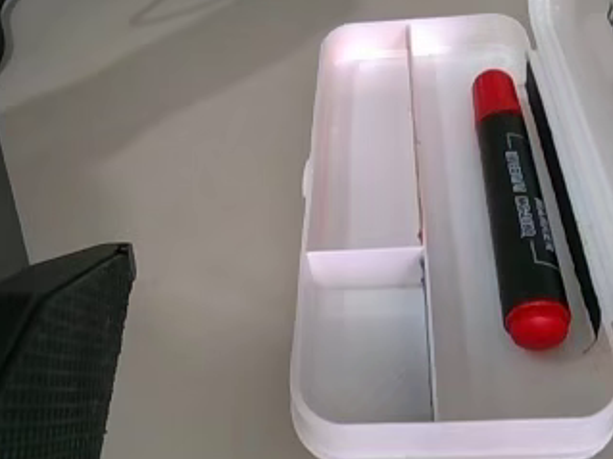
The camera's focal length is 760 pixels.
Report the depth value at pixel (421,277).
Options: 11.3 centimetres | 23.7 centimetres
23.7 centimetres
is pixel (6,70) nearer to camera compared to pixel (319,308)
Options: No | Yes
No
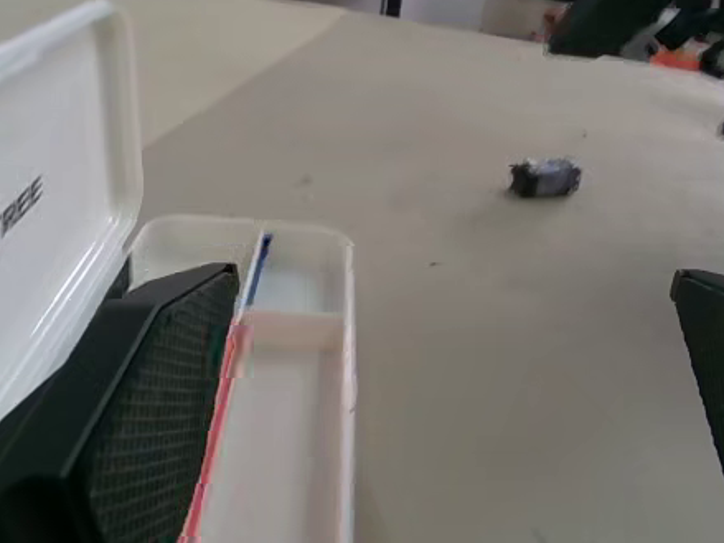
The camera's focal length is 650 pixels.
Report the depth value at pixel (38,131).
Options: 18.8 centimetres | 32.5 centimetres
18.8 centimetres
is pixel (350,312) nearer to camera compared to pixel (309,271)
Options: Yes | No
Yes
